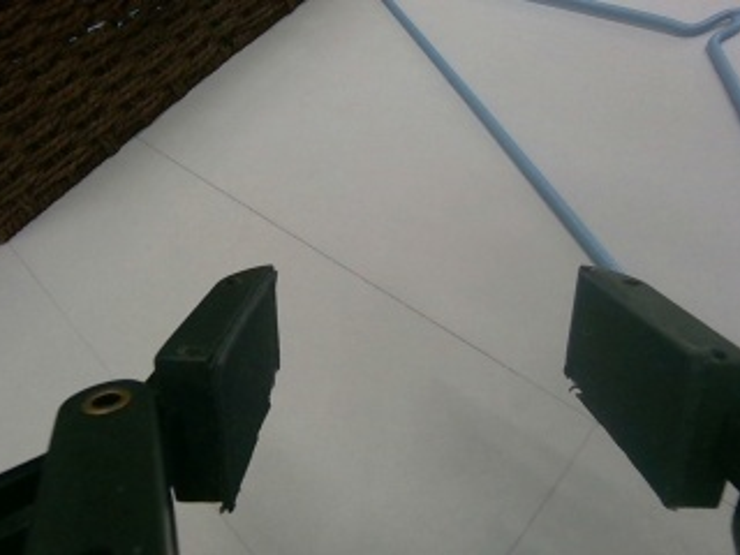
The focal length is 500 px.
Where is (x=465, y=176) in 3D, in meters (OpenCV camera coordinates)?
(0.041, -0.043, 0.212)

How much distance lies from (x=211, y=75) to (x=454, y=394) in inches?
10.41

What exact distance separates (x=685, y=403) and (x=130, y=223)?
0.255 meters

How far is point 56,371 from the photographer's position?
0.214 m

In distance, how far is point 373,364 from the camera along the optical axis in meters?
0.174

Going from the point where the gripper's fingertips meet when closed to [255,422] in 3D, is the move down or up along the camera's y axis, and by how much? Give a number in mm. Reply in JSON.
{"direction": "down", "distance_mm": 18}

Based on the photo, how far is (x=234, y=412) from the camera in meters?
0.076

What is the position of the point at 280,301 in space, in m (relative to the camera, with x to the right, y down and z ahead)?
(-0.035, 0.010, 0.202)

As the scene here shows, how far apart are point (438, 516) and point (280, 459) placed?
2.12 inches

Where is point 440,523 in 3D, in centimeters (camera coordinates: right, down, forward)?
(2.0, 6.9, 14.0)

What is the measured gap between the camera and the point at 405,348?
0.174 metres

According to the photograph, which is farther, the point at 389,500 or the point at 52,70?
the point at 52,70

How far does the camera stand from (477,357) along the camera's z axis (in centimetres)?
16.5

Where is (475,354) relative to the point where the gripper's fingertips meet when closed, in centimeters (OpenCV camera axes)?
(2.4, 1.9, 5.3)

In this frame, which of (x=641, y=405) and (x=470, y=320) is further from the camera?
(x=470, y=320)

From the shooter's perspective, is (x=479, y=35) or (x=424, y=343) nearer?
(x=424, y=343)

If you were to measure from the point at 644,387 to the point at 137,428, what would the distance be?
0.244 ft

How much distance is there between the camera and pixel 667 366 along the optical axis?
0.073 m

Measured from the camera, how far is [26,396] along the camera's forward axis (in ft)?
0.690

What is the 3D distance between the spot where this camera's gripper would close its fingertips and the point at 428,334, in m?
0.065

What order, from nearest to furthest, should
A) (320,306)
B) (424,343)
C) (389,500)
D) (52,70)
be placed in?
(389,500) < (424,343) < (320,306) < (52,70)

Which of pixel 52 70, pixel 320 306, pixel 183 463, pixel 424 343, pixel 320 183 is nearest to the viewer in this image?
pixel 183 463

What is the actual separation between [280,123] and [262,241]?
82 millimetres

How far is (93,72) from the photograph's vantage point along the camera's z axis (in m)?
0.276

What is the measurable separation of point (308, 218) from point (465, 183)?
0.070 metres

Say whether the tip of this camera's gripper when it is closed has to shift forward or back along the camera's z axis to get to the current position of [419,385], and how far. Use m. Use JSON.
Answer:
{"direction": "forward", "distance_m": 0.053}

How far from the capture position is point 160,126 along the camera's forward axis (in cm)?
30.3
